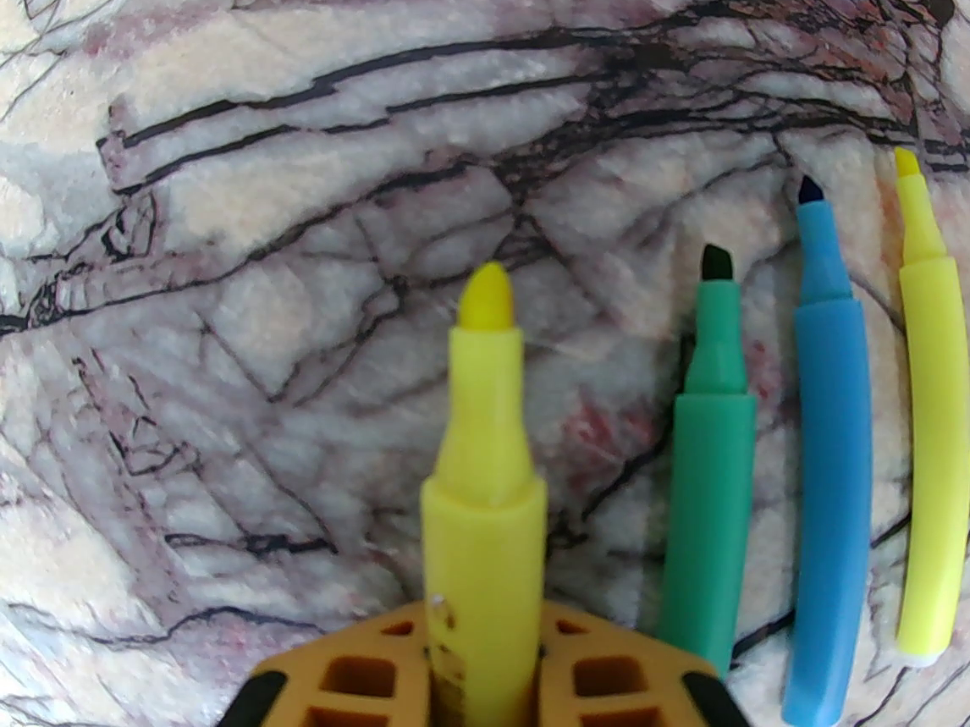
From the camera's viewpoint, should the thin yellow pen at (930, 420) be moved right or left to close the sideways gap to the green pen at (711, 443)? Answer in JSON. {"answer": "left"}
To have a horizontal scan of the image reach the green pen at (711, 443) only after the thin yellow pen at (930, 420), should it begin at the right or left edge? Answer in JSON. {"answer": "right"}
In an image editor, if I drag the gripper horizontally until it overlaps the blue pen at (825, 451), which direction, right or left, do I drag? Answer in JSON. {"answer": "right"}
